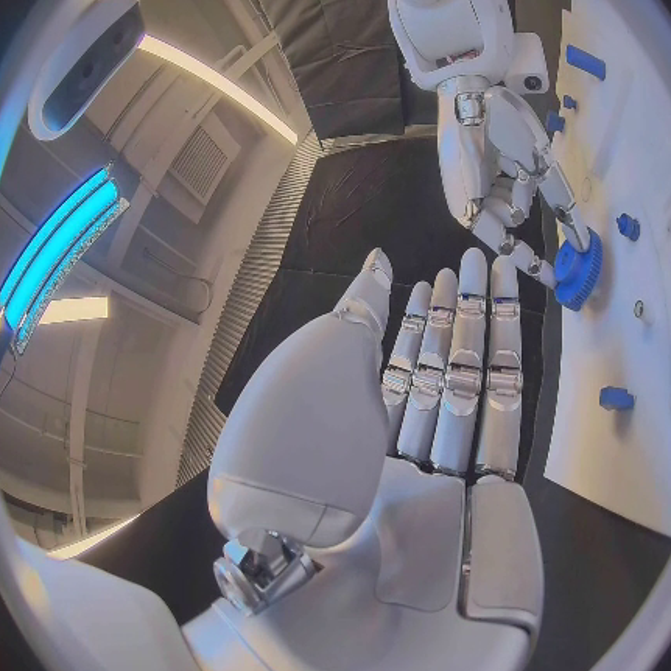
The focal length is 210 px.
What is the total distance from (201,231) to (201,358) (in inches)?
42.36

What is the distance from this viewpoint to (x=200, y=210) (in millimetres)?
1752

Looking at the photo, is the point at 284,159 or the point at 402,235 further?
the point at 284,159

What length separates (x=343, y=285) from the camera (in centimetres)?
91.4

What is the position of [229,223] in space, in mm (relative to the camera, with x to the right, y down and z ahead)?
(-980, -813, 1710)

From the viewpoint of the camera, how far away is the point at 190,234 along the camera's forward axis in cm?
175.4

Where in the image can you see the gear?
(578, 268)

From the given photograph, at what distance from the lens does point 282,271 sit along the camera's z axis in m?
1.160

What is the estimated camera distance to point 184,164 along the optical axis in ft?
4.963

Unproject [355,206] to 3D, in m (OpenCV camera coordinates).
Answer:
(0.097, -0.532, 1.003)

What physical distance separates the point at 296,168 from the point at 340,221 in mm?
765

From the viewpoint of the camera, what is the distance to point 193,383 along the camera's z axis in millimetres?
1448

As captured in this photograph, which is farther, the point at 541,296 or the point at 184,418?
the point at 184,418

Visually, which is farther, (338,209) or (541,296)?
(338,209)

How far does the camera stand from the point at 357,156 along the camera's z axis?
110.9 cm

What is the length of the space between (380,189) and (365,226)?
0.656 feet

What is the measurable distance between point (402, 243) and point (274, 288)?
2.336ft

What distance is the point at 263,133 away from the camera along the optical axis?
1924 mm
